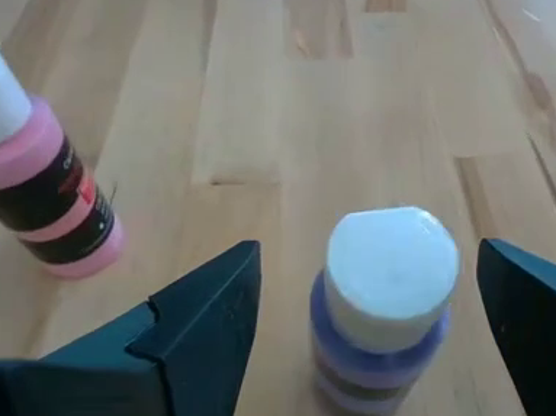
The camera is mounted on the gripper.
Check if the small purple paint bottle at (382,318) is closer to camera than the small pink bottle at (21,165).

Yep

